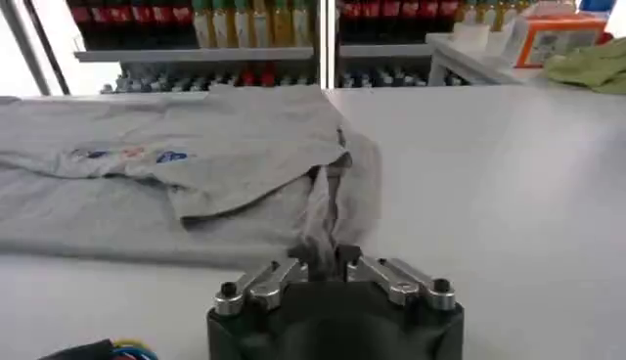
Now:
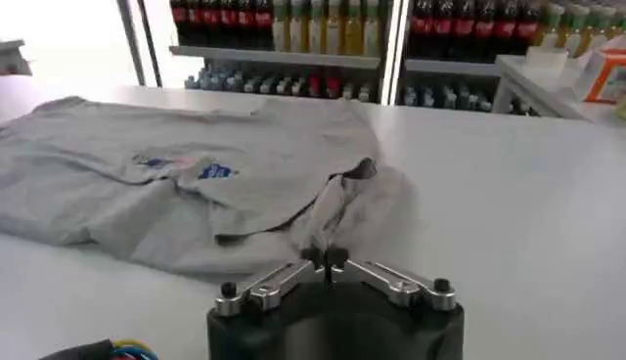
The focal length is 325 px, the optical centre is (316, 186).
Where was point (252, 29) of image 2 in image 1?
[171, 26]
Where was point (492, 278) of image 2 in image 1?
[490, 256]
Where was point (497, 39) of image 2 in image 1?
[423, 19]
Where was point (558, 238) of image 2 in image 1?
[539, 201]
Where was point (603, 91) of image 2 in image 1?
[530, 56]
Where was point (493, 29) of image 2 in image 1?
[418, 10]
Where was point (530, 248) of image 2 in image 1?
[517, 216]
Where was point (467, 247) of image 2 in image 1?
[455, 227]
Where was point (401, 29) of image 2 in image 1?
[330, 16]
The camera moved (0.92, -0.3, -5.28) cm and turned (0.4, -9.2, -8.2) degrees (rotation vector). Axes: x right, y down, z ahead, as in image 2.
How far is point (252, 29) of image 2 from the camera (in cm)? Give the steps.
Match in image 1: (171, 26)
Lens distortion: small
With the camera's turn undone = (171, 26) rotated by (-0.4, 9.2, 8.2) degrees = (252, 22)
Disparity in y = 22 - 29 = -7 px, too small to triangulate
Depth by eye ≈ 130.8 cm
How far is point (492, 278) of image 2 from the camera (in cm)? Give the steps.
Match in image 1: (490, 256)
Lens distortion: small
With the camera's turn undone = (490, 256) rotated by (-0.4, 9.2, 8.2) degrees = (550, 297)
Disparity in x = 550 - 492 = 58 px
Pixels from centre = 550 - 316 = 234 px
Depth = (focal length · move right - pixels from centre · move ahead) / disparity = (325 · 0.92 - 234 · (-5.28)) / 58 = (299 - (-1235.52)) / 58 = 1534.52 / 58 = 26.5 cm
